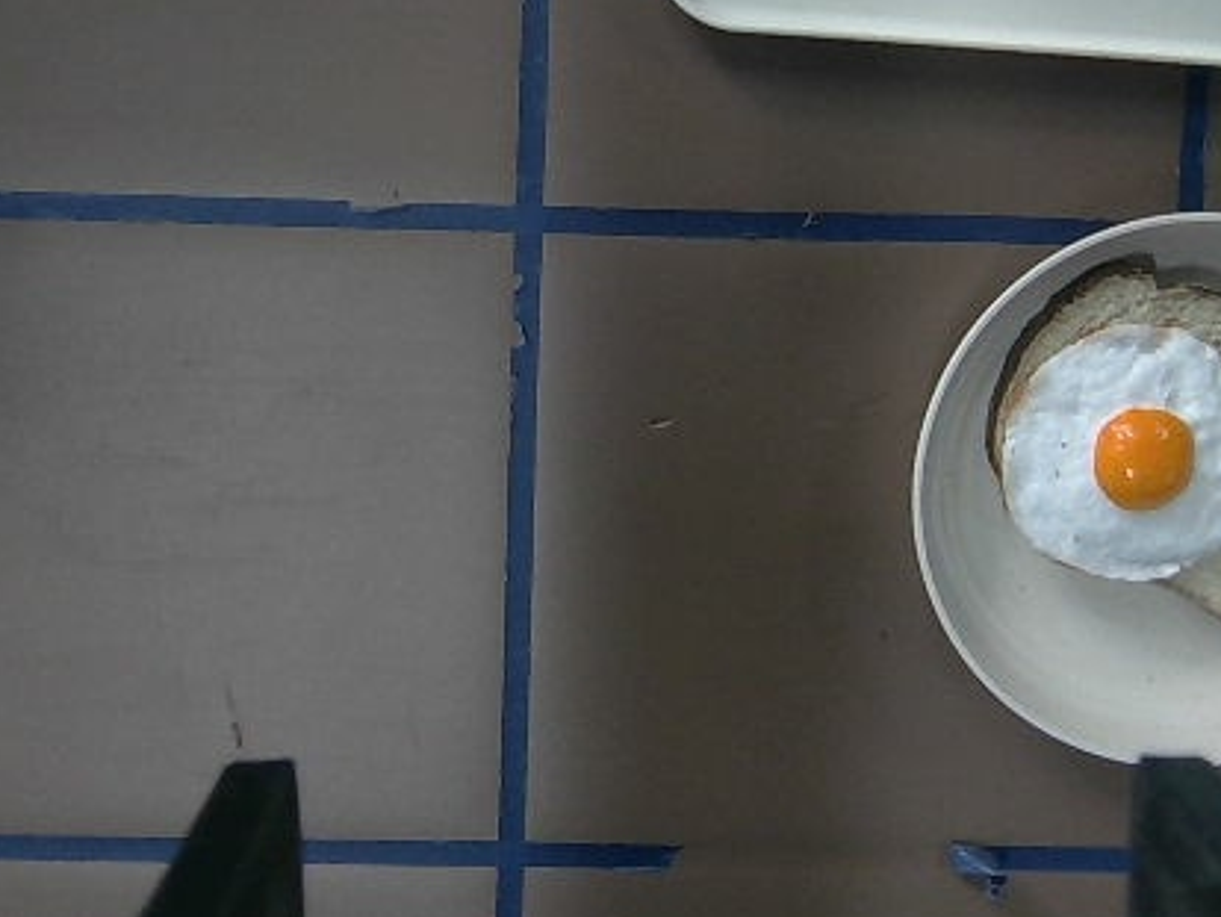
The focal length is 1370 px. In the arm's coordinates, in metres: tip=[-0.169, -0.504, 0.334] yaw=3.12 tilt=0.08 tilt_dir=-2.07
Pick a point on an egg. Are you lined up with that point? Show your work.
Egg: at (1131, 431)
Going straight down, the gripper lands at: (607, 418)
Gap right in the image ≈ 0.180 m
Gap up in the image ≈ -0.004 m
Image right, in the arm's axes = (cos(yaw), sin(yaw)) = (cos(3.12), sin(3.12)) = (-1.000, 0.022)
Image up, in the arm's axes = (-sin(yaw), cos(yaw)) = (-0.022, -1.000)
Move = gap right × image right + gap up × image up = 0.180 × (-1.000, 0.022) + (-0.004) × (-0.022, -1.000) = (-0.180, 0.008) m
New position = tip + move = (-0.169, -0.504) + (-0.180, 0.008) = (-0.349, -0.496) m
Distance to move = √((-0.180)² + 0.008²) = 0.180 m
Lined up (within 0.02 m)? 0.180 ≥ 0.02, so no
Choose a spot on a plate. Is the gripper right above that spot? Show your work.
Plate: at (1116, 667)
Going straight down, the gripper lands at: (607, 418)
Gap right in the image ≈ 0.188 m
Gap up in the image ≈ -0.097 m
Image right, in the arm's axes = (cos(yaw), sin(yaw)) = (cos(3.12), sin(3.12)) = (-1.000, 0.022)
Image up, in the arm's axes = (-sin(yaw), cos(yaw)) = (-0.022, -1.000)
Move = gap right × image right + gap up × image up = 0.188 × (-1.000, 0.022) + (-0.097) × (-0.022, -1.000) = (-0.186, 0.101) m
New position = tip + move = (-0.169, -0.504) + (-0.186, 0.101) = (-0.355, -0.403) m
Distance to move = √((-0.186)² + 0.101²) = 0.212 m
Lined up (within 0.02 m)? 0.212 ≥ 0.02, so no
